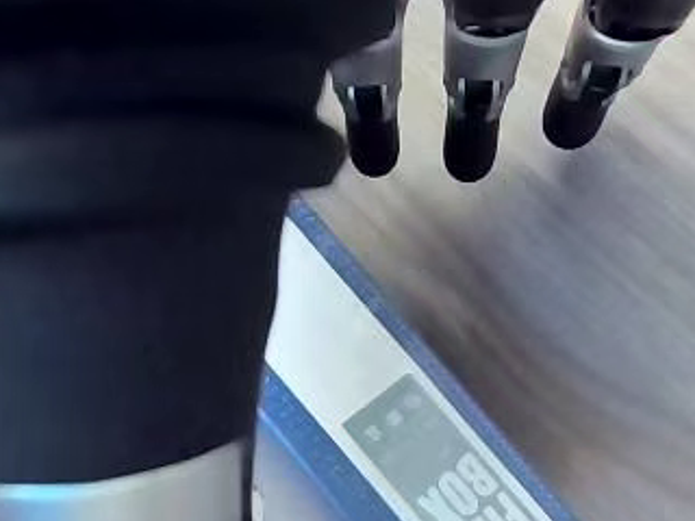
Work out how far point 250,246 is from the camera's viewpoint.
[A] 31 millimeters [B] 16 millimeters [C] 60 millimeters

[C] 60 millimeters

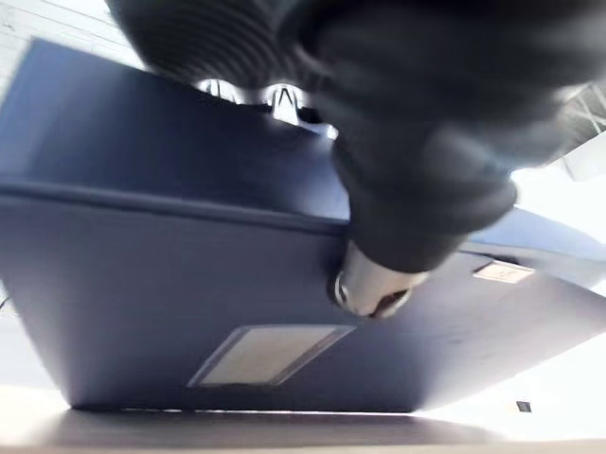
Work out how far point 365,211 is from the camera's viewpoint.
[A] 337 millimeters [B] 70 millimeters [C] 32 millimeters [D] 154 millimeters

[B] 70 millimeters

